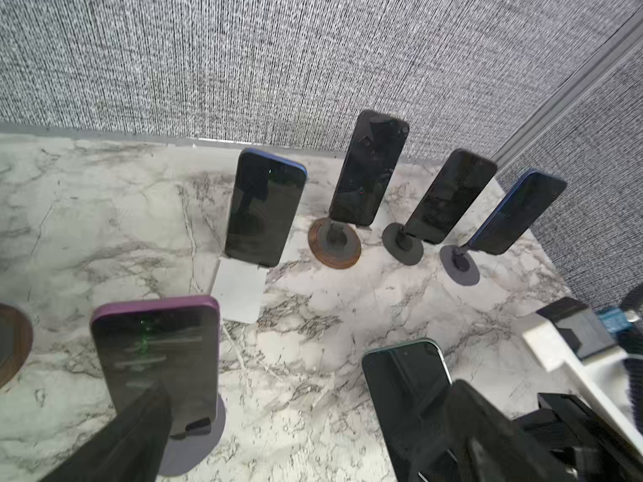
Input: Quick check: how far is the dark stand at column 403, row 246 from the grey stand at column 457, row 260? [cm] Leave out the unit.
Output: 11.5
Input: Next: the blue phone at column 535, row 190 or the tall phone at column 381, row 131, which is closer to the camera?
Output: tall phone
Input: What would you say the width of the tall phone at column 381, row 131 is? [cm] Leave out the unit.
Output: 6.9
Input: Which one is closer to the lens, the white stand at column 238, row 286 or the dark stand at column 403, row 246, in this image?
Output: white stand
